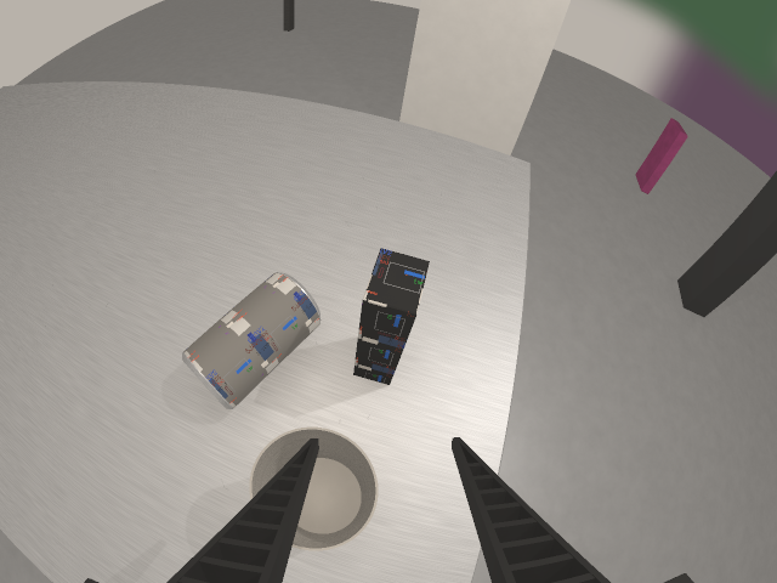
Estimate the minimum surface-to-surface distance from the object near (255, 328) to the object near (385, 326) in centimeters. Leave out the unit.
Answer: 4.2
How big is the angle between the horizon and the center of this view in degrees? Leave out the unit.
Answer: 56
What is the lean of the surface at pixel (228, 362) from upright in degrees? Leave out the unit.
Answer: 61
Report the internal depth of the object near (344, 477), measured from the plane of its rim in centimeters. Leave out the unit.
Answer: 11.1
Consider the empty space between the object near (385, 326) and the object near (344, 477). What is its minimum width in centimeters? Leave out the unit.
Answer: 8.1
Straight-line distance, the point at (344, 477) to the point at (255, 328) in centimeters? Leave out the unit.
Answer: 14.8
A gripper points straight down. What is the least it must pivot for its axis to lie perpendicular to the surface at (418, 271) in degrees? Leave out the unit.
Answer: 0
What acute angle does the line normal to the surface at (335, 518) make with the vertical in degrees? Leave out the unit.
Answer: 0
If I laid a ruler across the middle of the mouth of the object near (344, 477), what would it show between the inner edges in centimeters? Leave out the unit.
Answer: 7.2
